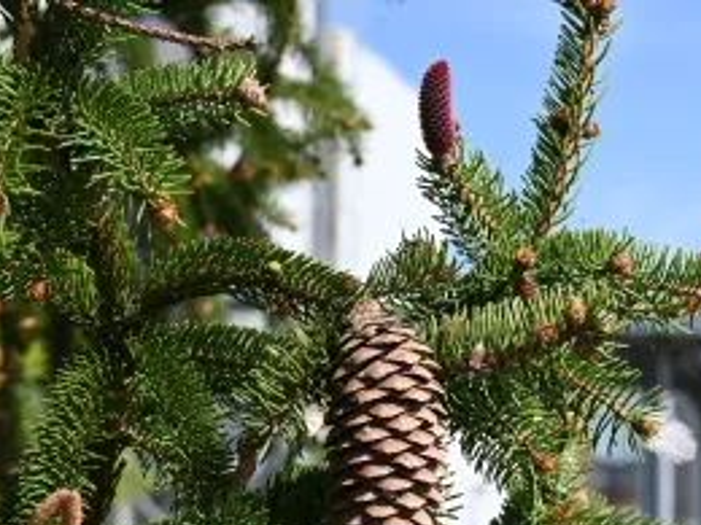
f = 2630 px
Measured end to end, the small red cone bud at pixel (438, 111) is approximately 1.4 inches.
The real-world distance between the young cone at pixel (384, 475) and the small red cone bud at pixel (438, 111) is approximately 6.2 inches.
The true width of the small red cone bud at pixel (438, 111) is 0.5 inches.
